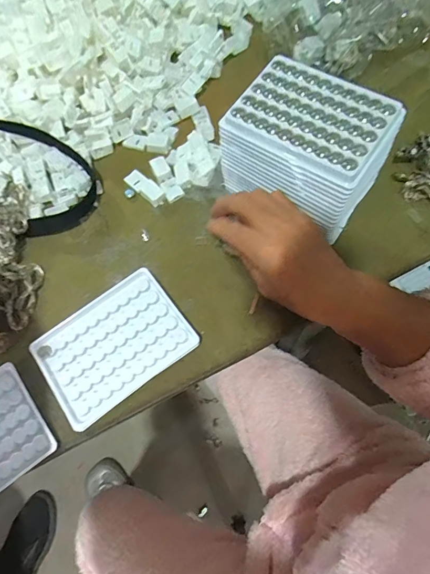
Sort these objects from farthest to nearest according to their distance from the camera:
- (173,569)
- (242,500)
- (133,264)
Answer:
(242,500), (173,569), (133,264)

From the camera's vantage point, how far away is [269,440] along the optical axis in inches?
20.24

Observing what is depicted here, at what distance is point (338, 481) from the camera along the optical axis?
0.431 metres

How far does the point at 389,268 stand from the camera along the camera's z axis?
393 mm

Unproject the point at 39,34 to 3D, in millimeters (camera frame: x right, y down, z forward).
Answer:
(-194, -278, 413)

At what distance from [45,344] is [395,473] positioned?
39.0cm

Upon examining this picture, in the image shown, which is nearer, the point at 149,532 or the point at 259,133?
the point at 259,133

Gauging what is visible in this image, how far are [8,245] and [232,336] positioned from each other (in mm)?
242

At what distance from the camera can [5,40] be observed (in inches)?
16.04

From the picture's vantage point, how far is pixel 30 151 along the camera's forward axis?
1.415ft

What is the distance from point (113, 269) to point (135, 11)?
326 mm

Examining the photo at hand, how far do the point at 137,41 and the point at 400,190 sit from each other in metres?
0.336

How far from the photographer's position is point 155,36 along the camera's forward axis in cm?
45.0

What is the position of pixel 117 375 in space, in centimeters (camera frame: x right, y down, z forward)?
(-8.7, 7.9, 32.7)

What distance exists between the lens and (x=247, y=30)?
0.485 metres

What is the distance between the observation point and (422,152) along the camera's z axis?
384 millimetres

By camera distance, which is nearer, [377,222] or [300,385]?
[377,222]

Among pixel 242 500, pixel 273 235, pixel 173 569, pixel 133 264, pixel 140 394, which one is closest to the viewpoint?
pixel 273 235

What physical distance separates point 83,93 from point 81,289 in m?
0.233

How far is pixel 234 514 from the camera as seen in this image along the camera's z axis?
89.8cm

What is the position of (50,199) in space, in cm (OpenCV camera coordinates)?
(-18.1, -9.6, 40.8)

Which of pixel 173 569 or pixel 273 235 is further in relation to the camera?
pixel 173 569
